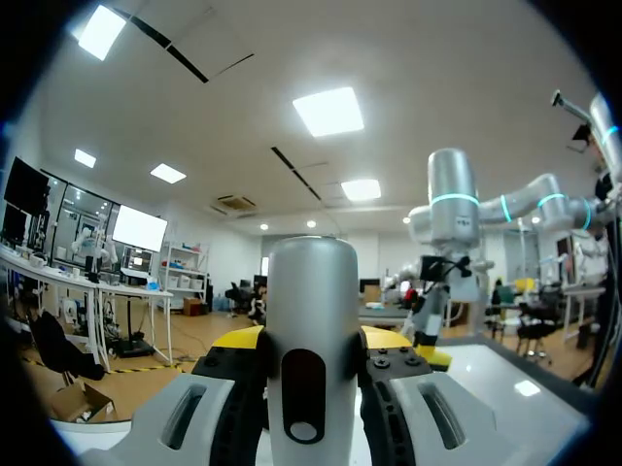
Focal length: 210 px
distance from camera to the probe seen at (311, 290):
0.09 m
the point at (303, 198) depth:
3.97 m
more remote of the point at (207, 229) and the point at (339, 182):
the point at (207, 229)
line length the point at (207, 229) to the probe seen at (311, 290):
5.50 m
